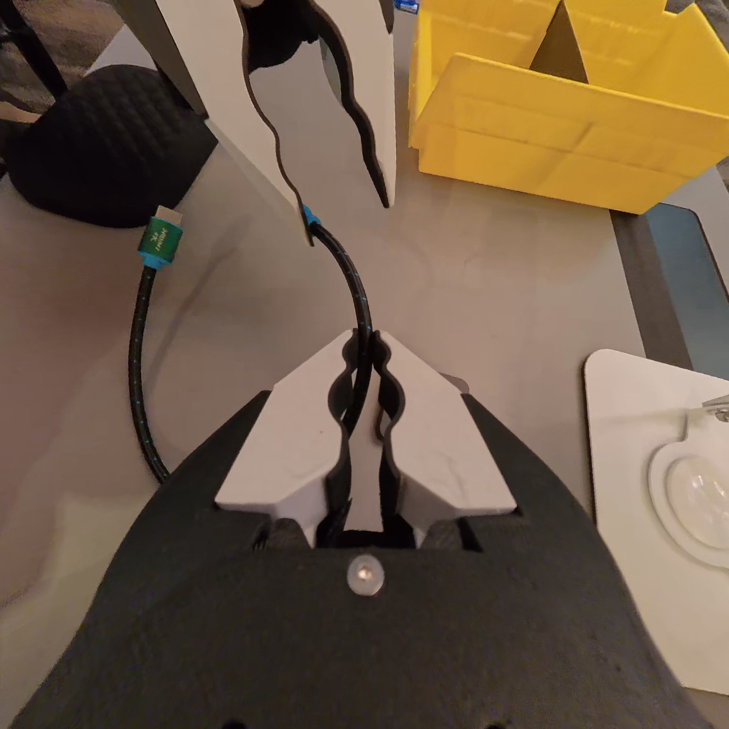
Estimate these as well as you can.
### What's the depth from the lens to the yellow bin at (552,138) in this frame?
It's roughly 278 mm from the lens.

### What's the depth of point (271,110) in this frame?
It's roughly 330 mm from the lens.

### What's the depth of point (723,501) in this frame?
It's roughly 228 mm from the lens.

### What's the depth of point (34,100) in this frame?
It's roughly 1219 mm from the lens.

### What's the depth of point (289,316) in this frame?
It's roughly 246 mm from the lens.

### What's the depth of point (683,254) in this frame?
It's roughly 340 mm from the lens.

